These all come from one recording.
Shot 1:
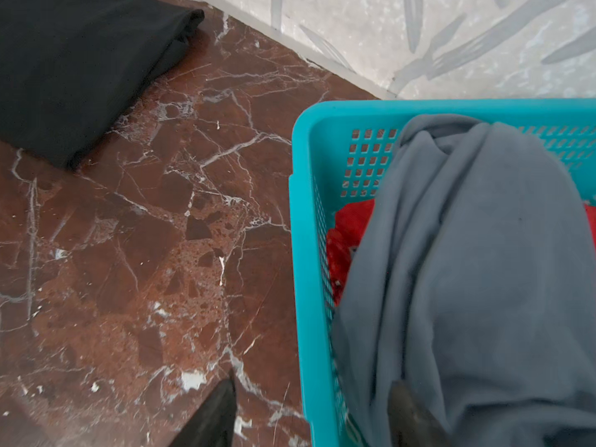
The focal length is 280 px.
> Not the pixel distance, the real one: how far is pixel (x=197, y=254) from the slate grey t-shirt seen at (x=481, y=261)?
23.9 cm
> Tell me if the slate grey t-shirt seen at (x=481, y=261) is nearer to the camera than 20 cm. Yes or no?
Yes
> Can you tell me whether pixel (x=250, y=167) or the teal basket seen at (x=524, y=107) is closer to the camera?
The teal basket seen at (x=524, y=107)
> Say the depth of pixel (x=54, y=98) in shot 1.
32.4 cm
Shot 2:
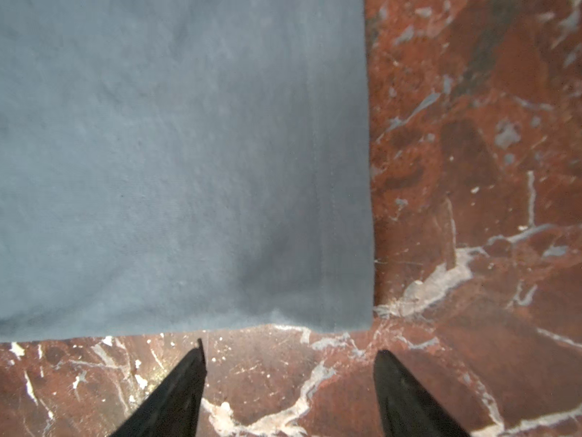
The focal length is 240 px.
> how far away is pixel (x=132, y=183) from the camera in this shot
11.0 cm
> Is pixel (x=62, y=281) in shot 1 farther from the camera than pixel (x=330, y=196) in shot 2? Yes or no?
Yes
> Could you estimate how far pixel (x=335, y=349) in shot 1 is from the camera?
17.3 cm
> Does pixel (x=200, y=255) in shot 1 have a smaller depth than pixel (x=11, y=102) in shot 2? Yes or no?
No
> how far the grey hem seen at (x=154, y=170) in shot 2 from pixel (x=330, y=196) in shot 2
7.8 cm
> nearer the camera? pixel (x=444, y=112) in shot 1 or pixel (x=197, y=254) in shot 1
Pixel (x=444, y=112) in shot 1
